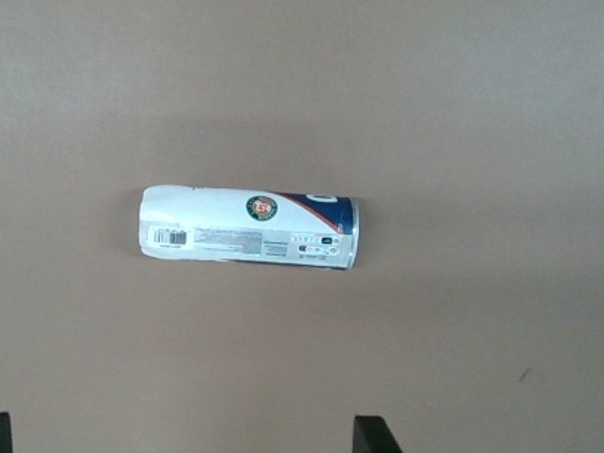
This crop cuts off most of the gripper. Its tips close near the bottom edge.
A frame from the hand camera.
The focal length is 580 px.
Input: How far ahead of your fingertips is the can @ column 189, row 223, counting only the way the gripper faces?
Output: ~0.396 m.
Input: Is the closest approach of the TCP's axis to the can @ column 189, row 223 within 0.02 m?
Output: No.
